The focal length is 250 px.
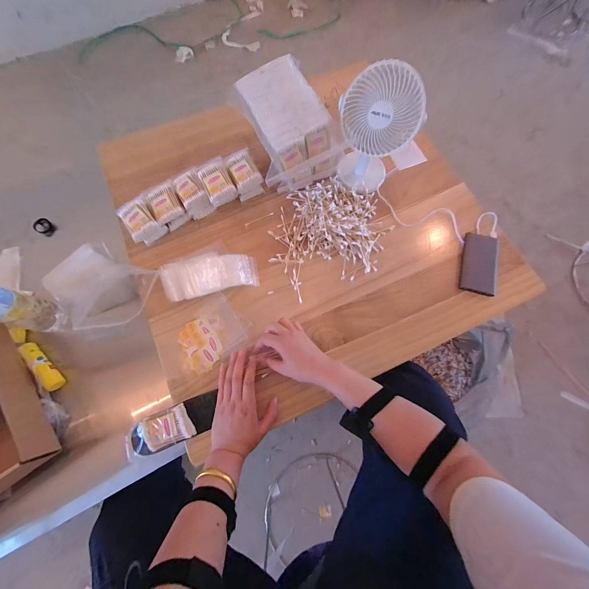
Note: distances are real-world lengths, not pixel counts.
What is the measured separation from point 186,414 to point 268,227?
15.86 inches

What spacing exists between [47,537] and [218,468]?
3.219ft

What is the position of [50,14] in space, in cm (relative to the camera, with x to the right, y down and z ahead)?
(-131.6, -150.9, 137.2)

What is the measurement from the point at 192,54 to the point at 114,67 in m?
0.46

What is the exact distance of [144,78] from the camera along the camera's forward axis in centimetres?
141.3

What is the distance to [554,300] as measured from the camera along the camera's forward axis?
3.437 ft

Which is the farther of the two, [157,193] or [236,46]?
[236,46]

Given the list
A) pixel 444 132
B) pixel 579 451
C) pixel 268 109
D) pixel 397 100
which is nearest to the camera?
pixel 397 100

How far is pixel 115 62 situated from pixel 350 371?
2.11 metres

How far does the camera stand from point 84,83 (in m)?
1.42

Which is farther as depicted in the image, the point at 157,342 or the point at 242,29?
the point at 242,29

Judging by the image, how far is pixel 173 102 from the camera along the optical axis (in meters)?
1.38

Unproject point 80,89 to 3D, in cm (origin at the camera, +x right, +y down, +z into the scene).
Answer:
(-118.9, -114.0, 141.4)

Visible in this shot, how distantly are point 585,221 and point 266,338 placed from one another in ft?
4.92

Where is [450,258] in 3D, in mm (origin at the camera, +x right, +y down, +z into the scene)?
(339, -79, 552)

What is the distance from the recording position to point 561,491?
0.84 meters

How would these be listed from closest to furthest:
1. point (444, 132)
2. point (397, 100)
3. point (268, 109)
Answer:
1. point (397, 100)
2. point (268, 109)
3. point (444, 132)

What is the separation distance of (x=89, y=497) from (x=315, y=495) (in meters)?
0.67

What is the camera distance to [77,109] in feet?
4.48

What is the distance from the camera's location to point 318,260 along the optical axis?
54.6 cm

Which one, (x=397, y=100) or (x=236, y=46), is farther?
(x=236, y=46)

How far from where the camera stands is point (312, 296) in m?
0.53

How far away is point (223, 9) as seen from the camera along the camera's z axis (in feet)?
5.26
